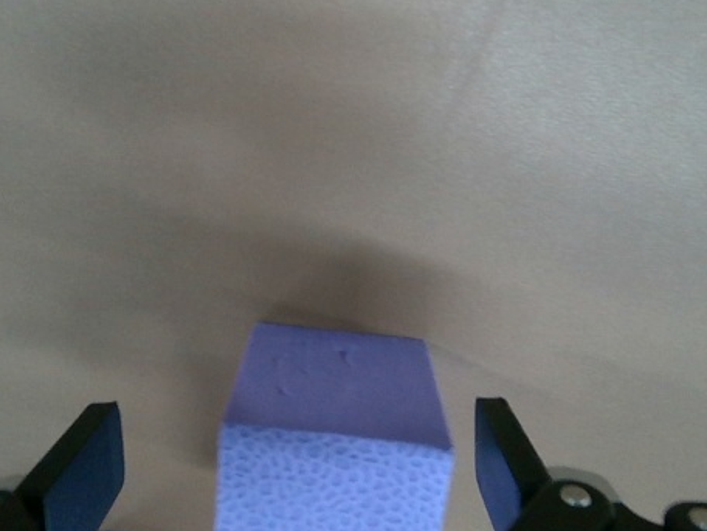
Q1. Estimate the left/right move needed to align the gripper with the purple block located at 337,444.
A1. Right: 1.0 cm.

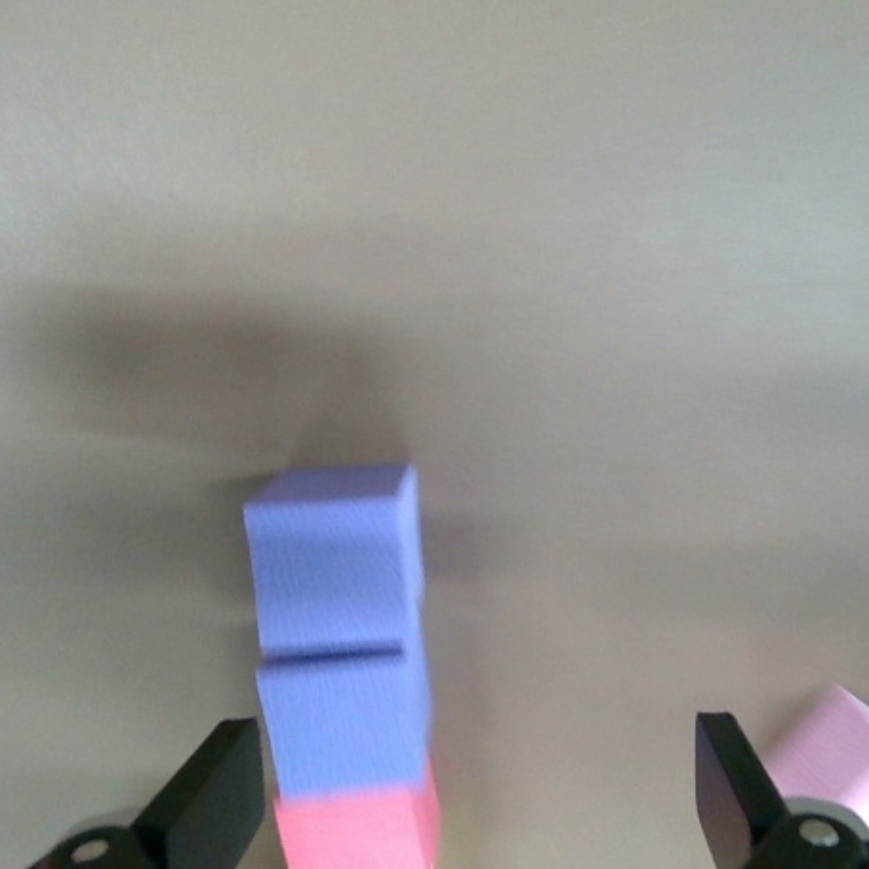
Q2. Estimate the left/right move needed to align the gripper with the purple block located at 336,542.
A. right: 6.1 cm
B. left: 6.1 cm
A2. B

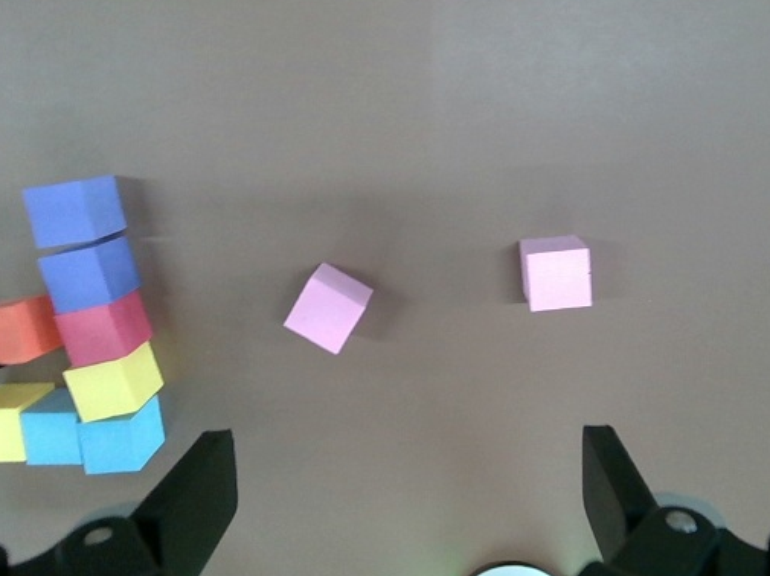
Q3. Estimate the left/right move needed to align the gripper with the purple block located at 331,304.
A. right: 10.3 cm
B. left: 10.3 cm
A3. B

